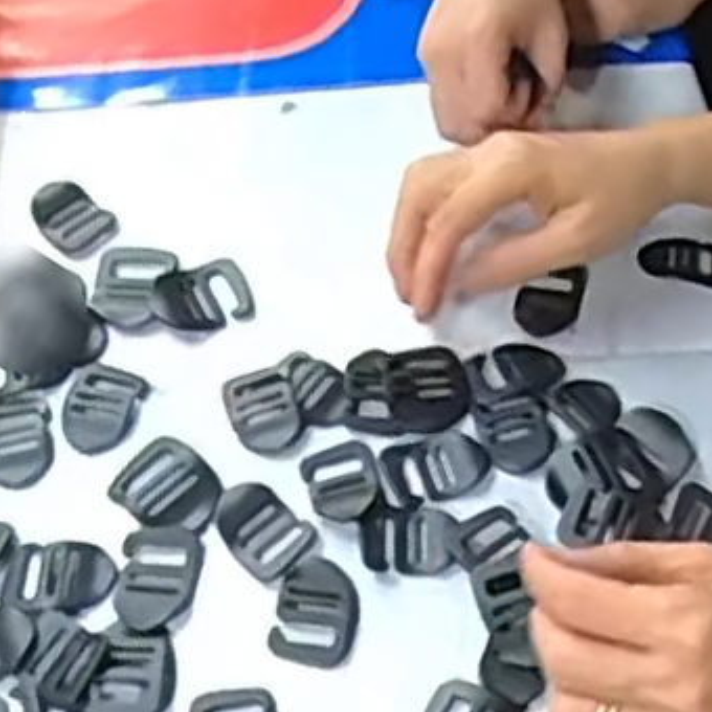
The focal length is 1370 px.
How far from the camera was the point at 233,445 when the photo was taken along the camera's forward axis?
1.951 feet

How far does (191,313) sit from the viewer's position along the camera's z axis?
63.2 cm

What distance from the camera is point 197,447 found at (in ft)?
1.962

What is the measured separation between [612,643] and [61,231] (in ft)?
1.141

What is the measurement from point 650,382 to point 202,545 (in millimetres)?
206

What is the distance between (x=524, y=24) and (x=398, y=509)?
0.242 meters

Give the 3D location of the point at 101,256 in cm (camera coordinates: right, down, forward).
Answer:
(-11.9, -4.7, 65.7)

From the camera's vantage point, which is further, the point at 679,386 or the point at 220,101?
the point at 220,101

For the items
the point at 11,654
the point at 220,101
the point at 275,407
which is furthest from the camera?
the point at 220,101

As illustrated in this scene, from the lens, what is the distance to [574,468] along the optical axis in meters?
0.572

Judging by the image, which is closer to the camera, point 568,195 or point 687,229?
point 568,195

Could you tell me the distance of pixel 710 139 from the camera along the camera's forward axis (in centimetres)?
60.2

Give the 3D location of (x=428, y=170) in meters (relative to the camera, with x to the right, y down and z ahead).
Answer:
(0.032, -0.082, 0.606)

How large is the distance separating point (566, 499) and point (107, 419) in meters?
0.199

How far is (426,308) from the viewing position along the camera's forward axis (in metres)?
0.590

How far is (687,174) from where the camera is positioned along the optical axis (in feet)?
1.986

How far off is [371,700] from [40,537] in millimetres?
154

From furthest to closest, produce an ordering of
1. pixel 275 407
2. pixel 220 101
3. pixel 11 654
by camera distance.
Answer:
pixel 220 101 → pixel 275 407 → pixel 11 654

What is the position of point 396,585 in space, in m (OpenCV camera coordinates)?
(0.017, 0.092, 0.552)

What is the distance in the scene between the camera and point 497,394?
60.0cm

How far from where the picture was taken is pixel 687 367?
1.980 feet

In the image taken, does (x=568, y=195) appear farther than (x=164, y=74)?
No

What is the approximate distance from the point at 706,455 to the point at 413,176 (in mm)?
177
